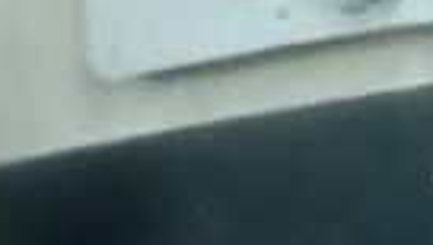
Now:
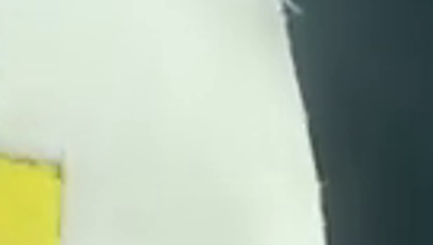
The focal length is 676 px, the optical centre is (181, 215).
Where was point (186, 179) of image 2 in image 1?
out of view
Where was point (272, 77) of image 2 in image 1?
out of view
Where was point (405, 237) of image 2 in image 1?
out of view
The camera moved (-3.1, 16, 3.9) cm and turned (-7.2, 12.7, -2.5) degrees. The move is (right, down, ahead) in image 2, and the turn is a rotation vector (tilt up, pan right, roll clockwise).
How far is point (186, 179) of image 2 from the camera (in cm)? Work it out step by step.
In image 1: out of view, so can't triangulate
Depth ~ 14.9 cm
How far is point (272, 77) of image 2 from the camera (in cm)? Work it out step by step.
In image 1: out of view, so can't triangulate
Depth ~ 15.1 cm
